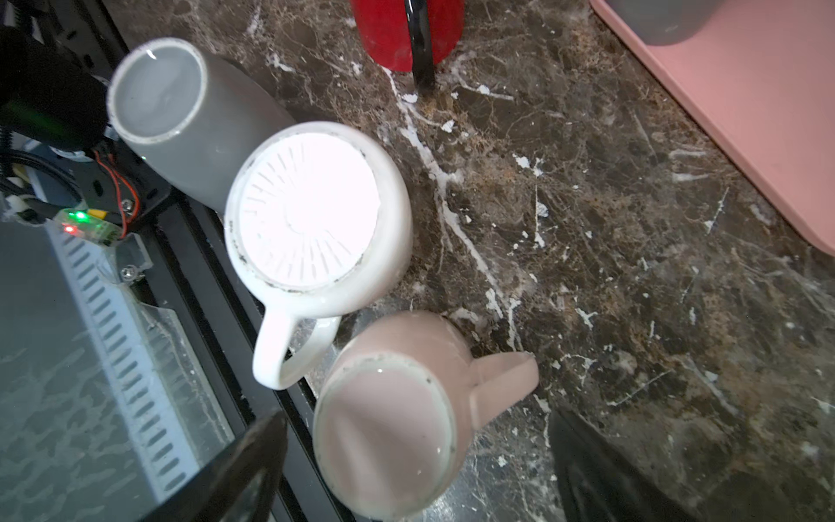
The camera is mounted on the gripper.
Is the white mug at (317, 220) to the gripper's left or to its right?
left
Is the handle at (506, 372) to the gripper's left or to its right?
right
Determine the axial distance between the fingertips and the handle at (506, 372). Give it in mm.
~41 millimetres
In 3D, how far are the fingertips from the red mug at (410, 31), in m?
~0.202 metres
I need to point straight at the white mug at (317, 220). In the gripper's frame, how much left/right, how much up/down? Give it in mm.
45 millimetres to the left; 41 millimetres up
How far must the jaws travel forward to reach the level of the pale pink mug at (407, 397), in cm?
~1.0 centimetres
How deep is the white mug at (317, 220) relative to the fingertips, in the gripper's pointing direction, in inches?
~2.7 inches
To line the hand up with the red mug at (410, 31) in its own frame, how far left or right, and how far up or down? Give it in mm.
2 millimetres to the left; 124 millimetres up
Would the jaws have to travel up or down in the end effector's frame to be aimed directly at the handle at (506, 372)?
down
